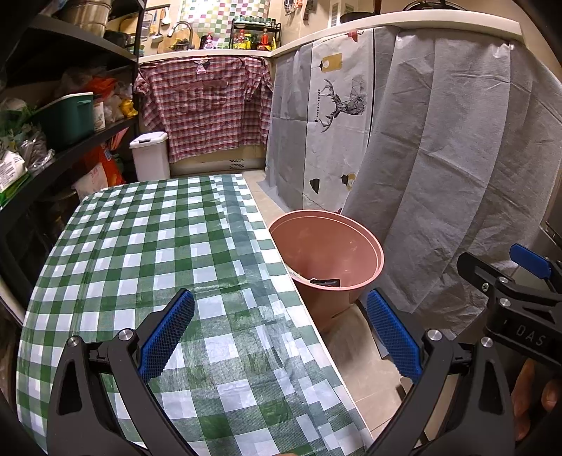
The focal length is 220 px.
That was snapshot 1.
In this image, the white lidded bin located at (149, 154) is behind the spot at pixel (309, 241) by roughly 0.354 m.
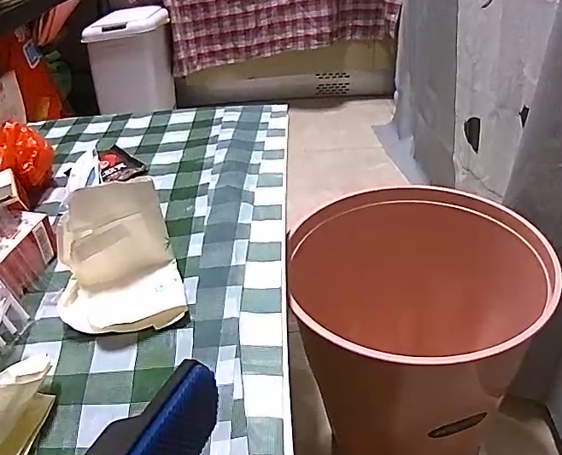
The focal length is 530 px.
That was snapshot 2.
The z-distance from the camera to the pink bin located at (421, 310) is 0.599 m.
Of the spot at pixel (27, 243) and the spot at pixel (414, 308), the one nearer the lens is the spot at pixel (27, 243).
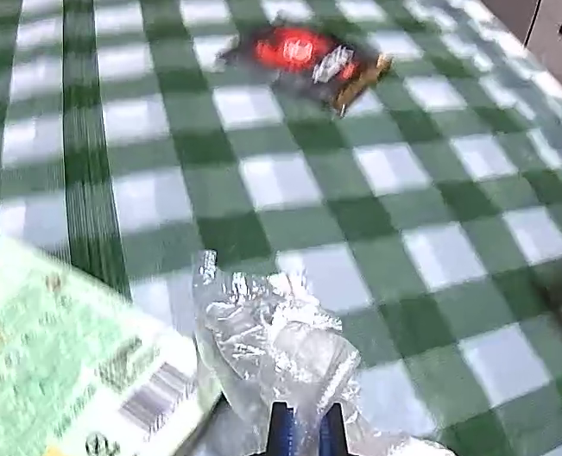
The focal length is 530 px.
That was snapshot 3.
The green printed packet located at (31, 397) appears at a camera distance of 0.149 m.
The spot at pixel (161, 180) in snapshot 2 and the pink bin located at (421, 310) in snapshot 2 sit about 0.330 m from each other.
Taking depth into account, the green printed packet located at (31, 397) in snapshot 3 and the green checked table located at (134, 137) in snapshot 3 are 0.144 m apart.
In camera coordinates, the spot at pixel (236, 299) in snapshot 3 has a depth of 0.164 m.
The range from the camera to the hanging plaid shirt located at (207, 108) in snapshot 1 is 1.081 m.
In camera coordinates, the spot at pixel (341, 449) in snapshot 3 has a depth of 0.095 m.
